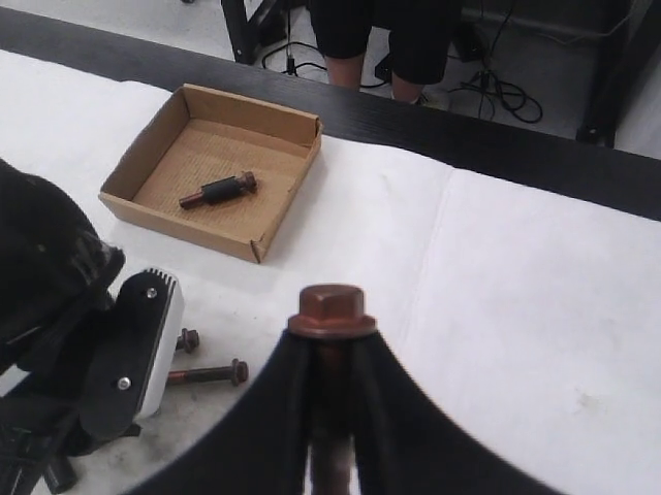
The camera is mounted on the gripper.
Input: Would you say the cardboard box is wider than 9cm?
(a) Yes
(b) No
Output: (a)
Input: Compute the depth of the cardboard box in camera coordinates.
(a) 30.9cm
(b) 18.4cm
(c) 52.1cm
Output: (c)
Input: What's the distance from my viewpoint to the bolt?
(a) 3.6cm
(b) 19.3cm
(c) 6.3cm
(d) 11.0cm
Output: (d)
